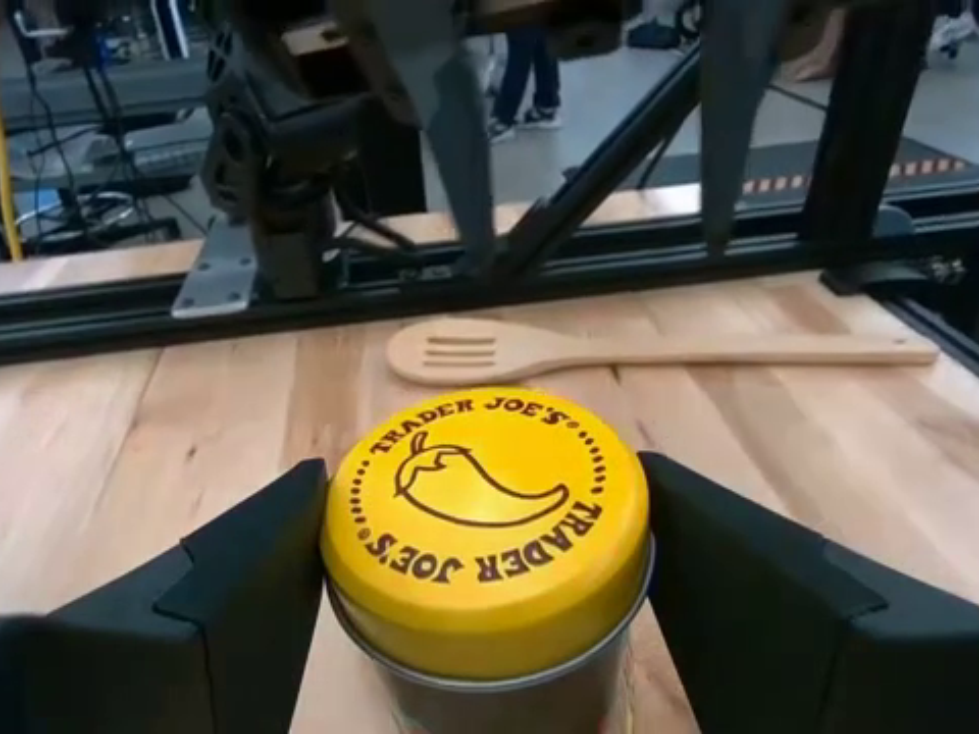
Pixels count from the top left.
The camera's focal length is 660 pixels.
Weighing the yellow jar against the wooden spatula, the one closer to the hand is the yellow jar.
